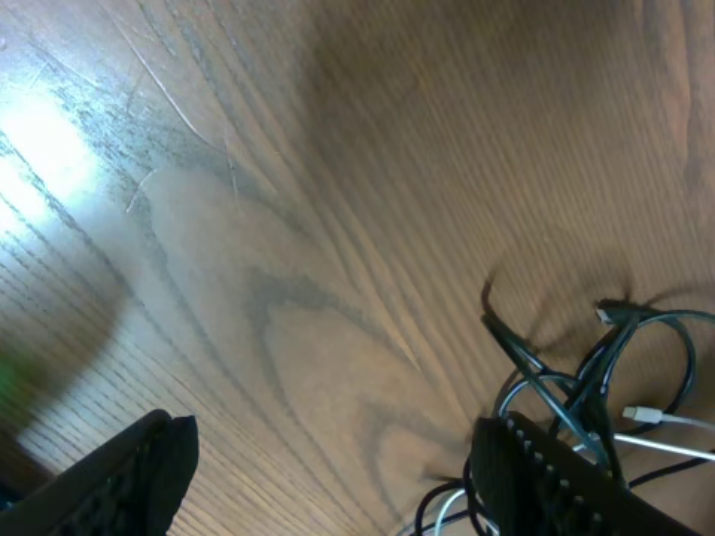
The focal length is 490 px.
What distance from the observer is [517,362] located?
0.972 ft

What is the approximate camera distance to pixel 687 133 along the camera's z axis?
258 mm

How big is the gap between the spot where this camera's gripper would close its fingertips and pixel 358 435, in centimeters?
20.6

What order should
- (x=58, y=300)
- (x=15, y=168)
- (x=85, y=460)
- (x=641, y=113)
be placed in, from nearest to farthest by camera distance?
(x=85, y=460) → (x=15, y=168) → (x=58, y=300) → (x=641, y=113)

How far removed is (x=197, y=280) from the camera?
224mm

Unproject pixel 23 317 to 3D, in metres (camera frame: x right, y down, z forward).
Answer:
(-0.151, 0.023, 0.211)

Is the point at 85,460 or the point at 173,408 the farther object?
the point at 173,408

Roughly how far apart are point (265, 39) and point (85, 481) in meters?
0.173

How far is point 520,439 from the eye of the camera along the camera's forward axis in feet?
0.279

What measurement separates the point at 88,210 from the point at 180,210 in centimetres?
3.8

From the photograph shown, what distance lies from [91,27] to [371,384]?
8.44 inches

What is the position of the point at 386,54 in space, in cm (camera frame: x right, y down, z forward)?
(1.2, -9.0, 20.4)

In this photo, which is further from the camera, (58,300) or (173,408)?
(173,408)

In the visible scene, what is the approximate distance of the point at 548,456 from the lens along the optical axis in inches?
3.00

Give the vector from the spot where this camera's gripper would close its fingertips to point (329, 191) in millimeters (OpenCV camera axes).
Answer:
(-8, -69, 127)

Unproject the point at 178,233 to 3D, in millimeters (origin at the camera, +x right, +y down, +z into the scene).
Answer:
(-80, -16, 213)

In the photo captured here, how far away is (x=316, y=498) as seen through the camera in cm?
30.4

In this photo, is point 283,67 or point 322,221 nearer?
point 283,67

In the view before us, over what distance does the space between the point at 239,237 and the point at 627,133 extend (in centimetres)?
20.1

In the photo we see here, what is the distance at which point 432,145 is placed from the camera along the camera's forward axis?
225 mm

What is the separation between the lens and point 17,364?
21.9 centimetres

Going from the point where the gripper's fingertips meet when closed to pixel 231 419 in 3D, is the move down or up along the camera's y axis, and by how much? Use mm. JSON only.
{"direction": "down", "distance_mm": 49}

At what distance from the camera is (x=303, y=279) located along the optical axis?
23.8 cm

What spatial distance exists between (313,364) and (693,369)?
0.267 m

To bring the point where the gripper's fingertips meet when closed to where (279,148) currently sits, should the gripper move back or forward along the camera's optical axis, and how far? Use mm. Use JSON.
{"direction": "forward", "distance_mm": 113}

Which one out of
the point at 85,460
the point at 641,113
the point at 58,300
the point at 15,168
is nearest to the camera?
the point at 85,460

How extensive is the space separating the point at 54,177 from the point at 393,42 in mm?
150
